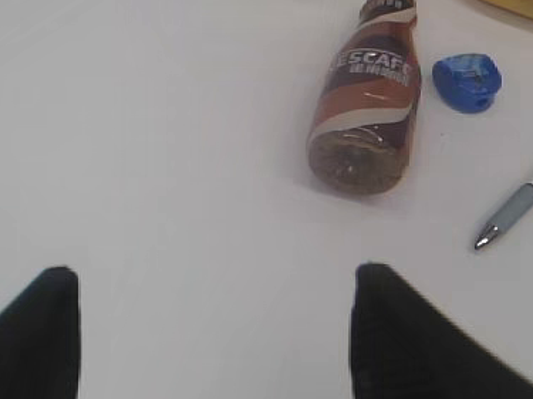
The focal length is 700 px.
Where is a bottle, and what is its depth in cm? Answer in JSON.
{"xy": [365, 91], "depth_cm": 39.2}
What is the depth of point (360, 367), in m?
0.113
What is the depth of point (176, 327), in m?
0.369
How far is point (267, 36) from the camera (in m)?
0.506
